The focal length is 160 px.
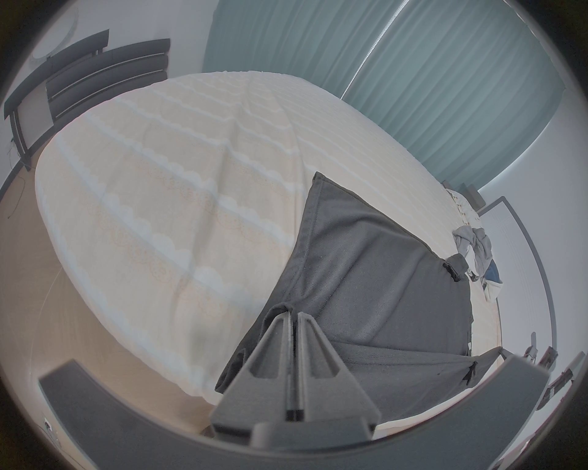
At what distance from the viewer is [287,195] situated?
20.5 centimetres

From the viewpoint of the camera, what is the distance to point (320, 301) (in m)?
0.141

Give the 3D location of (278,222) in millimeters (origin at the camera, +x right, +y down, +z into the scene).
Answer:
(-17, -14, 179)

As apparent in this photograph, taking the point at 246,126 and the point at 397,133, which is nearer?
the point at 246,126

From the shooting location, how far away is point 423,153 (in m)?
1.156

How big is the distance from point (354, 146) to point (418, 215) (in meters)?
0.269

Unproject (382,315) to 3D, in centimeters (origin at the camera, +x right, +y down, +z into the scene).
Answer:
(10.7, 9.5, 16.2)

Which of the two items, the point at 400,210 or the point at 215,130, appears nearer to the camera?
the point at 215,130

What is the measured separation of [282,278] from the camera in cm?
14.4

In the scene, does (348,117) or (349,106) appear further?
(349,106)

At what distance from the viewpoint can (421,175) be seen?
675 millimetres

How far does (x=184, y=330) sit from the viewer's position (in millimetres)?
97

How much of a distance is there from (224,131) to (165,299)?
24.6 cm

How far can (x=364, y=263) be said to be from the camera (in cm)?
19.1

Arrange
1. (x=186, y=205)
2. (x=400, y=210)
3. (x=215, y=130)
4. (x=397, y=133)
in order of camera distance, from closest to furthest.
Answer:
(x=186, y=205)
(x=215, y=130)
(x=400, y=210)
(x=397, y=133)

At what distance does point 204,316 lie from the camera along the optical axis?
4.26 inches

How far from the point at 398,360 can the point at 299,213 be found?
22.1 centimetres

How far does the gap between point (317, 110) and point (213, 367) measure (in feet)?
2.171

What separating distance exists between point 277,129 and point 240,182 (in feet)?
0.581

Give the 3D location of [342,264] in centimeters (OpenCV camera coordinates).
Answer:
(5.6, 3.3, 17.2)

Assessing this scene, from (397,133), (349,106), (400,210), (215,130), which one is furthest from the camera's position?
(397,133)

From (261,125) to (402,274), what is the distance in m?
0.361

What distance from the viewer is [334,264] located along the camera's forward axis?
0.554ft
